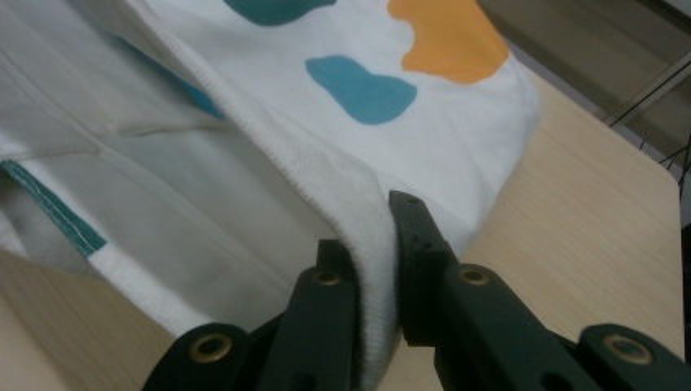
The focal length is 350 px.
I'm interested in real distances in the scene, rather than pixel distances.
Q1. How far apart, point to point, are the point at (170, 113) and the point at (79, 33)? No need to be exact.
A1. Approximately 0.07 meters.

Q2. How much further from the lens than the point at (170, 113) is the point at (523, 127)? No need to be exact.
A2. Approximately 0.09 meters.

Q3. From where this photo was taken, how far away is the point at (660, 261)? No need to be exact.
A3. Approximately 0.30 meters.

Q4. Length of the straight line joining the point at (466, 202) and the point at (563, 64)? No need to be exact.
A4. Approximately 1.42 meters.

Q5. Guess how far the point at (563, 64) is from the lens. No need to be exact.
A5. Approximately 1.31 meters.

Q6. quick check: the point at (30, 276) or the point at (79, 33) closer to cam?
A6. The point at (30, 276).

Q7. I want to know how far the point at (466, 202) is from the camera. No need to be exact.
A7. Approximately 0.21 meters.

